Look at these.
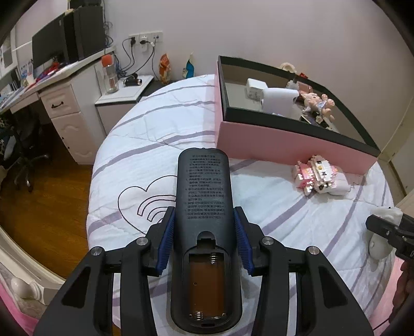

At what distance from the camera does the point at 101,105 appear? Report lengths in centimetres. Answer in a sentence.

Its depth is about 76.7 cm.

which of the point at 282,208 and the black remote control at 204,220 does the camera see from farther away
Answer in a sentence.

The point at 282,208 is the farther one.

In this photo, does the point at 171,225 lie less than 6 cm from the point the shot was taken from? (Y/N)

N

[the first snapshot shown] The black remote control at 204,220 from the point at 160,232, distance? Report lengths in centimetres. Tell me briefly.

3.3 cm

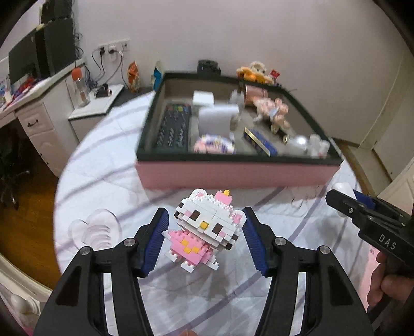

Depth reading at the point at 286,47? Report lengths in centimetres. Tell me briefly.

Close to 81.7 cm.

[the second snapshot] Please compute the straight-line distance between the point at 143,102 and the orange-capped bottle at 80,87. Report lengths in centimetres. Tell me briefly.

roughly 79.9 cm

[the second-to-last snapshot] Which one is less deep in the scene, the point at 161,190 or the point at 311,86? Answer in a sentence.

I'd say the point at 161,190.

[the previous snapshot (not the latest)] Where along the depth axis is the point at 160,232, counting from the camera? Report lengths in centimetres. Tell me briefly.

Looks like 8.4 cm.

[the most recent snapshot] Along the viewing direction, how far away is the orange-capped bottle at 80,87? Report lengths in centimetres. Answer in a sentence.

That's 64.7 cm.

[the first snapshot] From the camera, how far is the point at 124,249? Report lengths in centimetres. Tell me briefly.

6.6 cm from the camera.

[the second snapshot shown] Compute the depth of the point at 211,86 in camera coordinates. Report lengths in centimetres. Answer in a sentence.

I'd say 30.4 cm.

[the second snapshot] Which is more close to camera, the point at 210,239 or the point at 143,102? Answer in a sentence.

The point at 210,239 is closer.

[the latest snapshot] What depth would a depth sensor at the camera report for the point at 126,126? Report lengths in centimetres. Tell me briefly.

Maybe 23.7 cm.

